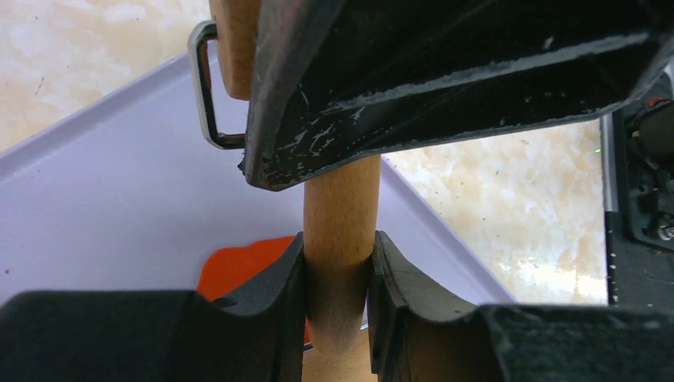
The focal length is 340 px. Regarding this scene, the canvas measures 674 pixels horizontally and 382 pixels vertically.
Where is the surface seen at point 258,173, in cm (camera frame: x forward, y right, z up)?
(7.6, -1.9, 0.4)

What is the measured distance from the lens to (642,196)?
30.3cm

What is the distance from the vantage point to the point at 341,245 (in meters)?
0.108

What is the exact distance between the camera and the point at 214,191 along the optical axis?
216 millimetres

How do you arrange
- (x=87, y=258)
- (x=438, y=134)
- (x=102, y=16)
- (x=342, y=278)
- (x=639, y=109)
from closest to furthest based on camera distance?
(x=438, y=134), (x=342, y=278), (x=87, y=258), (x=102, y=16), (x=639, y=109)

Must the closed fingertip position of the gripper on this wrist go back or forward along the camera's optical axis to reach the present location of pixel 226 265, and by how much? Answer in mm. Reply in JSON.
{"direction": "forward", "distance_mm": 55}

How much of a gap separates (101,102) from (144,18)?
0.239 feet

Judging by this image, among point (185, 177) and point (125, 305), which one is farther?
point (185, 177)

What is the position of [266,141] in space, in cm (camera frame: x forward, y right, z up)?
(6.4, -1.4, 0.9)

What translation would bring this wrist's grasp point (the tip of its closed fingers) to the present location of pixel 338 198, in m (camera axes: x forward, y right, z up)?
(-0.046, -0.001, 0.017)

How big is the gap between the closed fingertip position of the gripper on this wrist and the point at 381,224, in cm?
9.3

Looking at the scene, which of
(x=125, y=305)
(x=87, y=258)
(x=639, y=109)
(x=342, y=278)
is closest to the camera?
(x=125, y=305)

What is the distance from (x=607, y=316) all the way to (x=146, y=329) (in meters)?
0.044

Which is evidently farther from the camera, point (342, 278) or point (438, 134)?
point (342, 278)

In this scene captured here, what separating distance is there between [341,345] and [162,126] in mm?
177

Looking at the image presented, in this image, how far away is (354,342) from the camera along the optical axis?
12.9 centimetres

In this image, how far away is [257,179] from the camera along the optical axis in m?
0.079

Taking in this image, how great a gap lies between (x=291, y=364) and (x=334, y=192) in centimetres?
4.7

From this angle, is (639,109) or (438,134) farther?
(639,109)

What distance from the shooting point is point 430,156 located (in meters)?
0.267

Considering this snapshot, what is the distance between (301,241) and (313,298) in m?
0.021

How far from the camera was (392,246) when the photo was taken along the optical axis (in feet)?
0.415

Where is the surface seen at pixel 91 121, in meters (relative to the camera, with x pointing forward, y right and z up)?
(0.207, -0.153, 0.042)

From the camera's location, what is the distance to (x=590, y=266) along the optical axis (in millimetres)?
280

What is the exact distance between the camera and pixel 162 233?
7.93 inches

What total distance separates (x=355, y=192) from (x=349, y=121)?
39 millimetres

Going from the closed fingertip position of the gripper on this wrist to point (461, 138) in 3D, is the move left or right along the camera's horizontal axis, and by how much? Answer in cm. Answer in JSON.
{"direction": "right", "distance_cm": 2.5}
